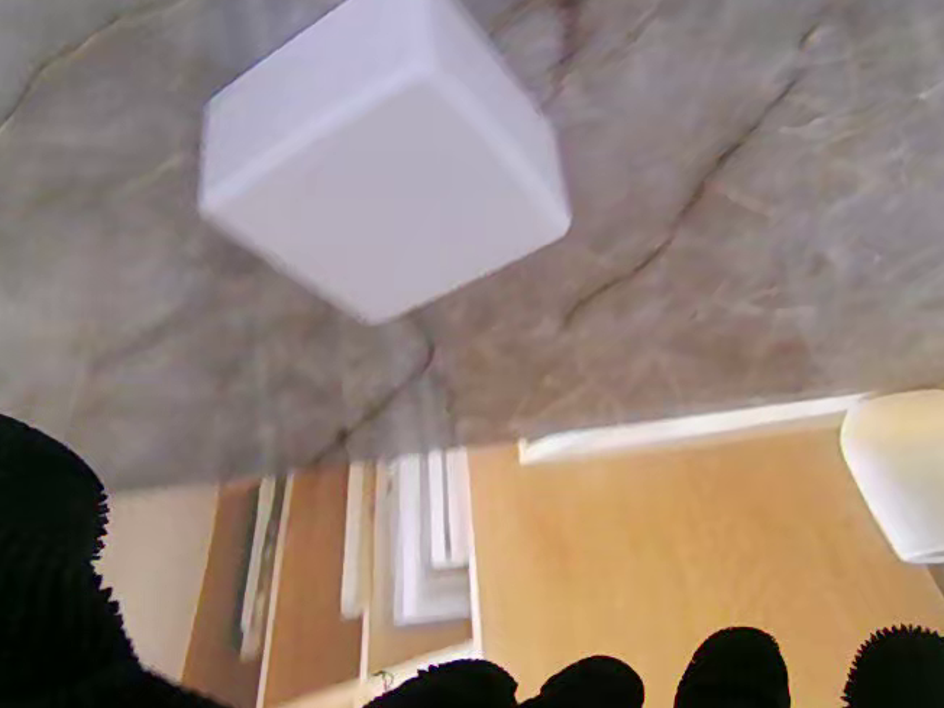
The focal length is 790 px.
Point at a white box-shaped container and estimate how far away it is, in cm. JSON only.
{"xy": [380, 144], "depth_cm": 15.0}
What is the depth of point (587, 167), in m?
0.200
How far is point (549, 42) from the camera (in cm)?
16.7
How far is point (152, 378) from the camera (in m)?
0.267
